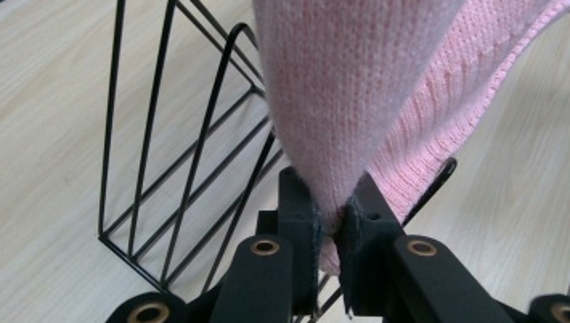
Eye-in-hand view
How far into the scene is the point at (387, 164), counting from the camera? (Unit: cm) About 12.0 cm.
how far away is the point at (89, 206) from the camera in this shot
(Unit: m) 0.281 m, roughly.
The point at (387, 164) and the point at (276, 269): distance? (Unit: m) Approximately 0.068 m.
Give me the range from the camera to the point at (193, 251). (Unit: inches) 10.7 in or so.
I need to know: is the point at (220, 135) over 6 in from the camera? Yes
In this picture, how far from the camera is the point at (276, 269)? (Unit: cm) Depth: 6.6 cm.
